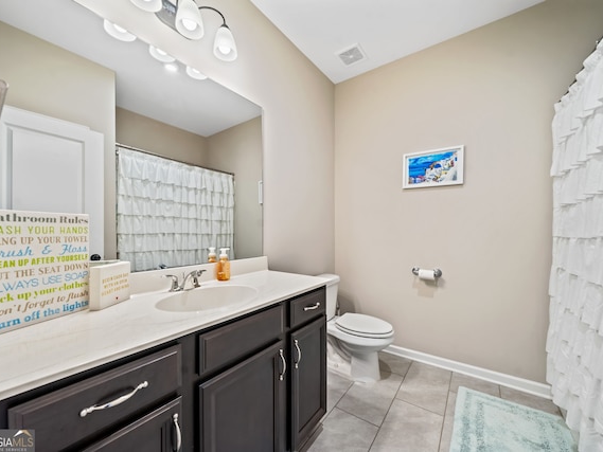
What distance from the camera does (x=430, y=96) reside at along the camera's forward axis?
201cm

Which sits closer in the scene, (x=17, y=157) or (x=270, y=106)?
(x=17, y=157)

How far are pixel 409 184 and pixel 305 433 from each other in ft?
6.14

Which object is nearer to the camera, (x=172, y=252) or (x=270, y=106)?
(x=172, y=252)

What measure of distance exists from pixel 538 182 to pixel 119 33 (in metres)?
2.54

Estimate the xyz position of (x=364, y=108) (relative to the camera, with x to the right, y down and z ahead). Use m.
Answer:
(0.61, -1.13, 2.35)

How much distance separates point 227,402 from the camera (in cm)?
86

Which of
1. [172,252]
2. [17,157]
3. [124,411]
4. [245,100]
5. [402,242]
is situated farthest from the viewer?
[402,242]

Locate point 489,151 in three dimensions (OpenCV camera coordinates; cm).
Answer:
(139, -55, 179)

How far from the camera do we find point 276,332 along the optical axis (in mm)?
1048

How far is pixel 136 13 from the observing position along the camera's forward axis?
45.9 inches

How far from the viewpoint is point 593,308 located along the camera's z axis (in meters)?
0.98

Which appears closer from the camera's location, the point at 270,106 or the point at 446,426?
the point at 446,426

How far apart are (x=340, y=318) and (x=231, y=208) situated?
4.11 feet

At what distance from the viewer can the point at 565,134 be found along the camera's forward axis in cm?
133

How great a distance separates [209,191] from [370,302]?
5.69 feet

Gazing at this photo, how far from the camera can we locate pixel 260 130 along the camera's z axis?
1755 mm

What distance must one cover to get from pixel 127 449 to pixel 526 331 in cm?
227

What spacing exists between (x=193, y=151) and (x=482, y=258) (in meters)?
2.13

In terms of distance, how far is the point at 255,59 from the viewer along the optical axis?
1.75m

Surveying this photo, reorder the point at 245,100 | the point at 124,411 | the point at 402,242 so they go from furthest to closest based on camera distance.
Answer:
the point at 402,242 → the point at 245,100 → the point at 124,411

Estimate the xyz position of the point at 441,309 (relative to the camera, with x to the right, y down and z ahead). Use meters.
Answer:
(1.15, 0.69, 1.99)

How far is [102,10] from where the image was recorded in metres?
1.06
